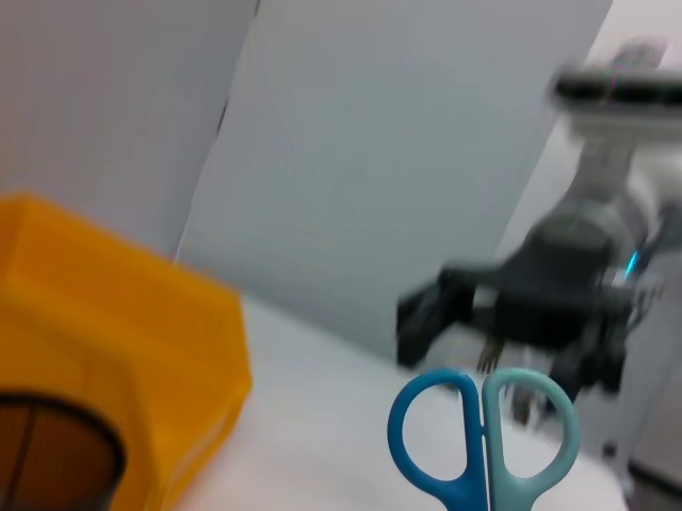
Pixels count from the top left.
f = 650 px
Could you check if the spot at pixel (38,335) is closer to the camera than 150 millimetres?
no
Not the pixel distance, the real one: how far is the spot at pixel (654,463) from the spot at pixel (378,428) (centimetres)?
213.3 centimetres
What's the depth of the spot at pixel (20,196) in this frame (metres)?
0.491 metres
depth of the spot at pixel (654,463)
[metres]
2.357 metres
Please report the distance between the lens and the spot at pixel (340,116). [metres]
0.811 metres
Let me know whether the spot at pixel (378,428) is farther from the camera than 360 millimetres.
yes
